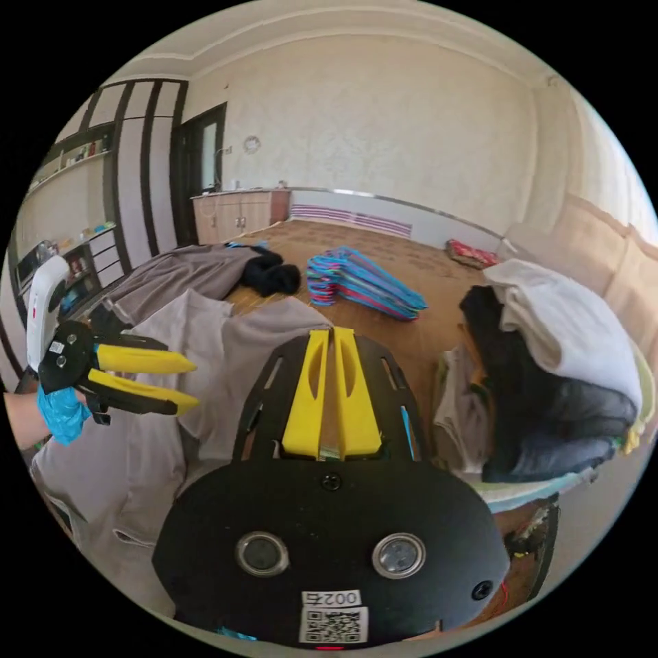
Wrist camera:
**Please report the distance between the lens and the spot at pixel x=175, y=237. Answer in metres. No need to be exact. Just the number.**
4.03

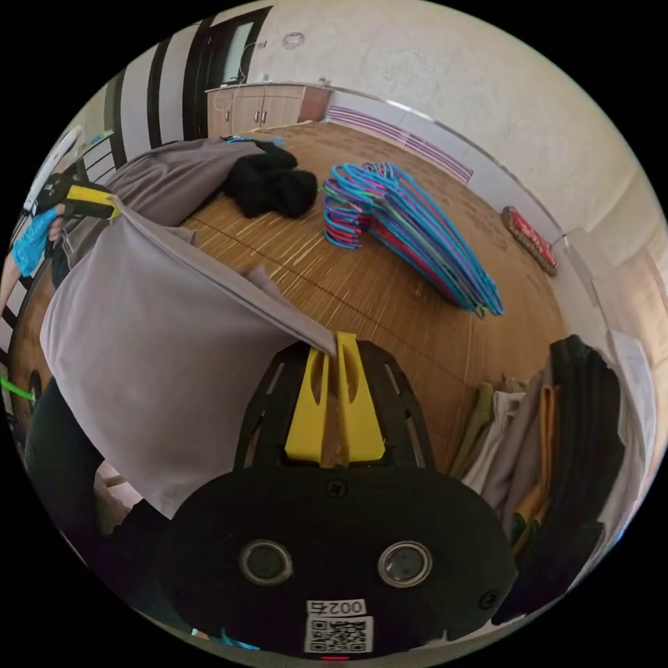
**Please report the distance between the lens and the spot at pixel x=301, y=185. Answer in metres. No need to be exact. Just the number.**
0.54

